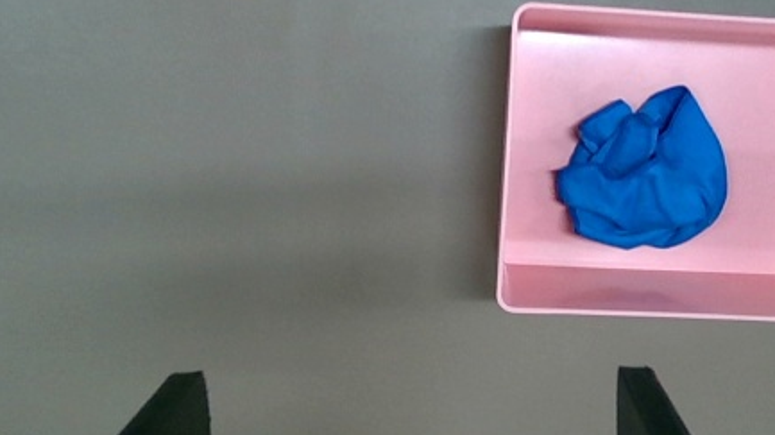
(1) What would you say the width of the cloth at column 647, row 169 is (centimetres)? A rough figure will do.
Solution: 16 centimetres
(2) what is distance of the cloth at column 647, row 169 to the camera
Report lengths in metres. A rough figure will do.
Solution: 0.61 metres
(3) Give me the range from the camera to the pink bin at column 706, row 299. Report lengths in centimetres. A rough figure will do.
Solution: 59 centimetres
